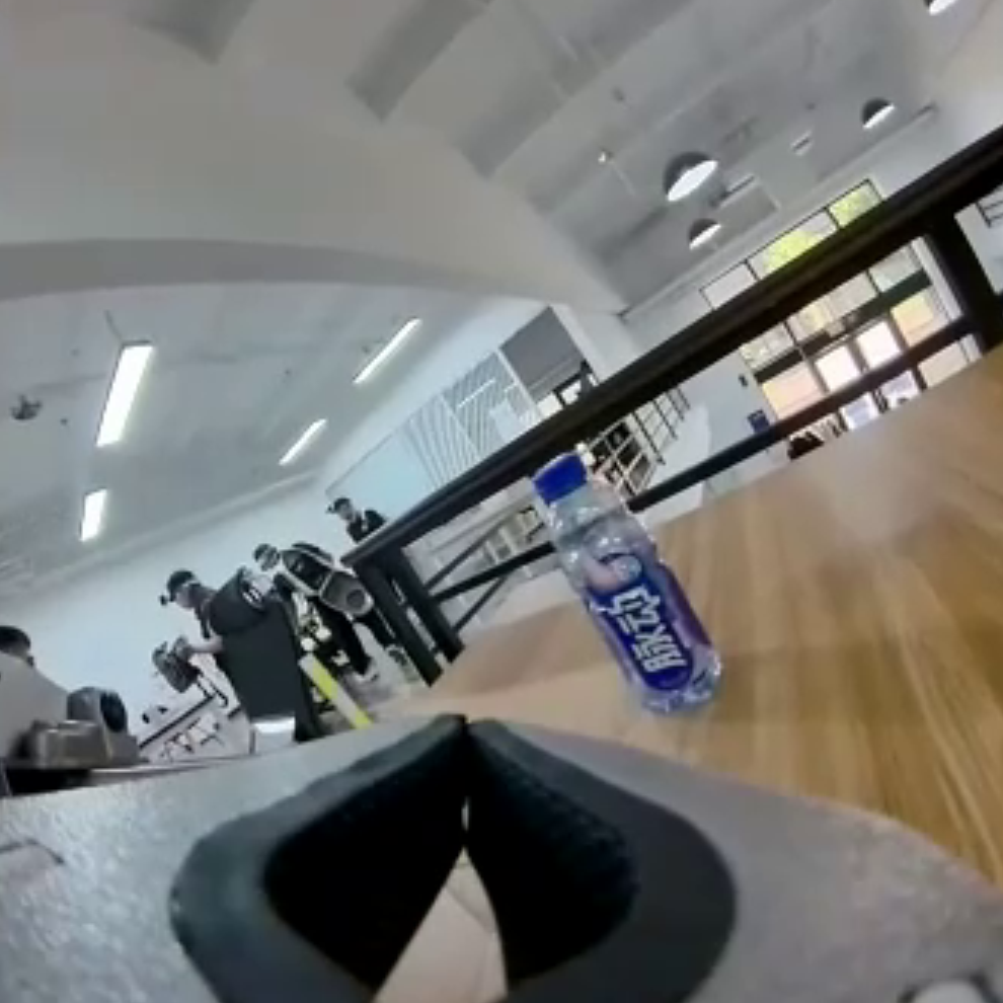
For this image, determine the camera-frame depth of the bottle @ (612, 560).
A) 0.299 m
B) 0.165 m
A
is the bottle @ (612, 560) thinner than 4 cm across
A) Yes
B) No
B
